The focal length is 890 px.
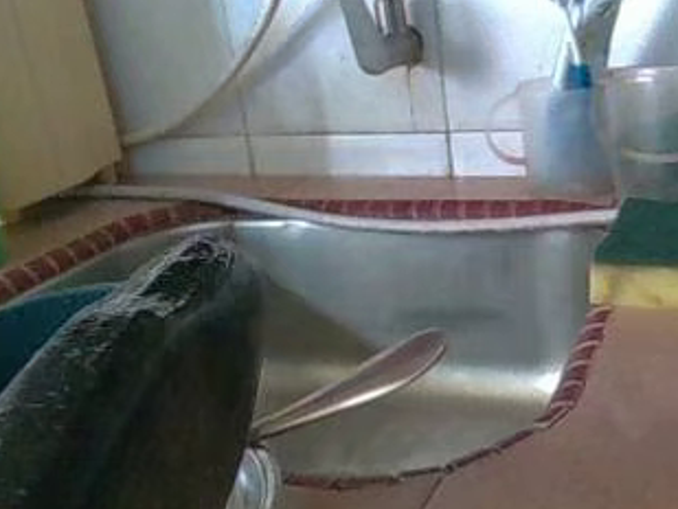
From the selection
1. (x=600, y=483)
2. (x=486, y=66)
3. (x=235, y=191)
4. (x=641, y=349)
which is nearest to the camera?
(x=600, y=483)

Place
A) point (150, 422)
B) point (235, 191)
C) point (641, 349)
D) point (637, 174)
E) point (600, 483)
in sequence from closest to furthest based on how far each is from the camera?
point (150, 422) < point (600, 483) < point (641, 349) < point (637, 174) < point (235, 191)

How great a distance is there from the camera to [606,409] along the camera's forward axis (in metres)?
0.34

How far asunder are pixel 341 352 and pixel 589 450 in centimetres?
40.5

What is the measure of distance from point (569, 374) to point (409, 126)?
37.0 cm

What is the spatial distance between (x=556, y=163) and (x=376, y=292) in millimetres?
172

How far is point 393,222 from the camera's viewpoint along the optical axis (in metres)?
0.64

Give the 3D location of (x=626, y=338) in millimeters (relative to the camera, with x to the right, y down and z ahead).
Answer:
(133, 40, 399)

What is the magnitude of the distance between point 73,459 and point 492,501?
25.7 cm

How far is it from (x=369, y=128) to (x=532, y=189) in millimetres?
161

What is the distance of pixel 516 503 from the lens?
29.8 cm

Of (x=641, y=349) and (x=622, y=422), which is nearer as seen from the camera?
(x=622, y=422)

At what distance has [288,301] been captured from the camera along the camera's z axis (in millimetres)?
721

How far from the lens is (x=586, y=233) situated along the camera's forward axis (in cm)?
56.4

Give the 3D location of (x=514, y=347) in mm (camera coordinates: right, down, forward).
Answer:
(128, 68, 638)

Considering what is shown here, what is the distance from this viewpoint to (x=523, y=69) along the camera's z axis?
654 mm

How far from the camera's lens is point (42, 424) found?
0.219 ft

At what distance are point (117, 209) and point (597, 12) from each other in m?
0.42

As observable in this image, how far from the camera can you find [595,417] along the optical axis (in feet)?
1.11

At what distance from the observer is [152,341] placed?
7.6 cm

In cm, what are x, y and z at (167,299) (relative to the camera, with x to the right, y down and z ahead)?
(-1.5, 0.4, 8.2)

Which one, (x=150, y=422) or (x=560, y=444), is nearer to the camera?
(x=150, y=422)

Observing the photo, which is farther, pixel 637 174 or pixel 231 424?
pixel 637 174
